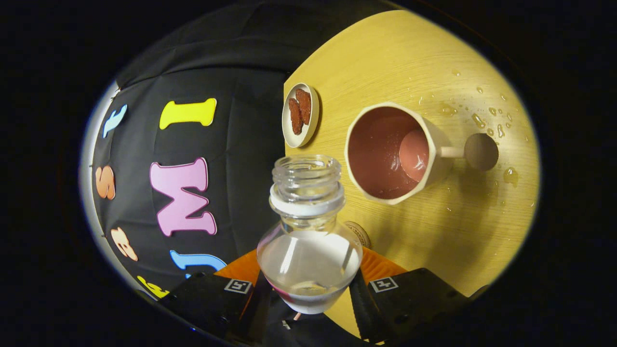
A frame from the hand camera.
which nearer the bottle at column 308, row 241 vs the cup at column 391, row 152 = The bottle.
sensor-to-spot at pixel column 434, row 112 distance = 0.133 meters.
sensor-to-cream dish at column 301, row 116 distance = 0.412 meters.
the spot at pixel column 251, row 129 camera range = 0.647 meters.
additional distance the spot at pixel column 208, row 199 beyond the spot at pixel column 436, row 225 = 0.411 meters.
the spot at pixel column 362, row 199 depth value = 0.275 meters.
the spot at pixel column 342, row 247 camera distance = 0.084 meters.
